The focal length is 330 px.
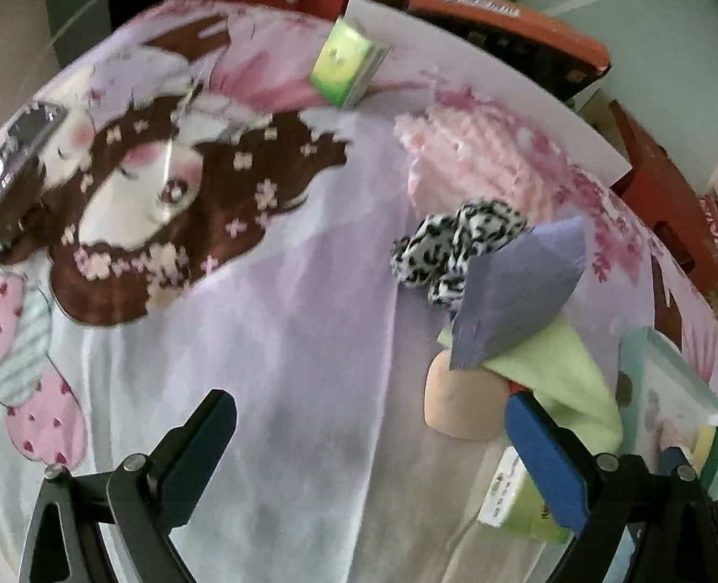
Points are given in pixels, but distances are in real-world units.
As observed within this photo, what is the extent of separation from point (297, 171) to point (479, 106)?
21.4cm

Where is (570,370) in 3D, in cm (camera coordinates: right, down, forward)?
(10.7, 4.0, 14.0)

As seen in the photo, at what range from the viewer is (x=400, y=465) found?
14.1 cm

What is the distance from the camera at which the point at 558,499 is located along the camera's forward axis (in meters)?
0.062

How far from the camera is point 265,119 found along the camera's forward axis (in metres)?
0.202

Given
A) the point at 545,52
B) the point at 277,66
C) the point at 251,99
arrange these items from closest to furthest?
1. the point at 251,99
2. the point at 277,66
3. the point at 545,52

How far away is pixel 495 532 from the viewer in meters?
0.136

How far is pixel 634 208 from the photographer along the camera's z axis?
0.356 m

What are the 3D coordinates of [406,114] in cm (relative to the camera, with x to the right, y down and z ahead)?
(3.8, -14.6, 24.1)

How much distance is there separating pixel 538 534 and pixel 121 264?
0.867ft

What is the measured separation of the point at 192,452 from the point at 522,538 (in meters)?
0.187

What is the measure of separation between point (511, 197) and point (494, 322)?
0.104 meters

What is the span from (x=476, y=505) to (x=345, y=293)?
0.135m

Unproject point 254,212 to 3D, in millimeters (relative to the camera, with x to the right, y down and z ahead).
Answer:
(-58, -44, 172)

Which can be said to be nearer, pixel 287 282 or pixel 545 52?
pixel 287 282

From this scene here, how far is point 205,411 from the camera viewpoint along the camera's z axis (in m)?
0.089

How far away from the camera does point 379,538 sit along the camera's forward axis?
125 millimetres

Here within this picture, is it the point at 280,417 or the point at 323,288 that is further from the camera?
the point at 323,288

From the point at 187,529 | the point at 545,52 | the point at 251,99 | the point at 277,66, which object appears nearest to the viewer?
the point at 187,529

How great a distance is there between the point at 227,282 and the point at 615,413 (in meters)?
0.210

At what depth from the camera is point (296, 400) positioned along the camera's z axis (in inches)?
5.60

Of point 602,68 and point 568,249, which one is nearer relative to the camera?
point 568,249

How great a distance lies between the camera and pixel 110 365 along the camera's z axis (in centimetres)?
12.5
